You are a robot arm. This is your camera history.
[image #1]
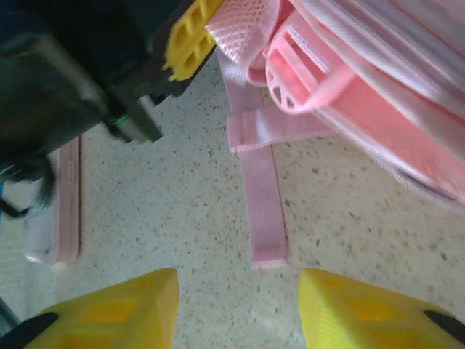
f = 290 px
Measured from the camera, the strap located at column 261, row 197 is 7 inches away.
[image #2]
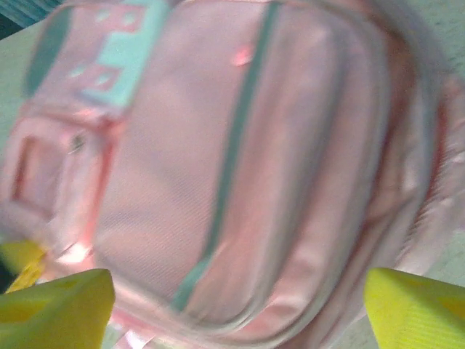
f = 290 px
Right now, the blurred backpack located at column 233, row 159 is 4 inches from the gripper tips.
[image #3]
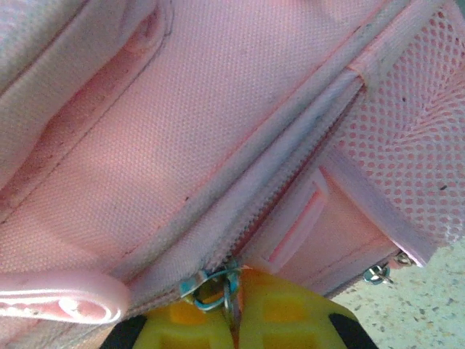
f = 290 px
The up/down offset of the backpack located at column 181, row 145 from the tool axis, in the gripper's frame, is 2 inches up.
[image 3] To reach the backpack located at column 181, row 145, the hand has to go left.
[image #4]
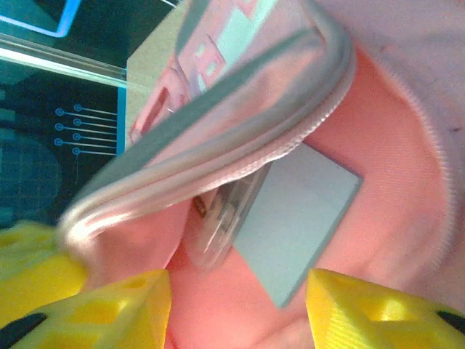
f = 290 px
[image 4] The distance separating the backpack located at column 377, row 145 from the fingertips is 3 inches.
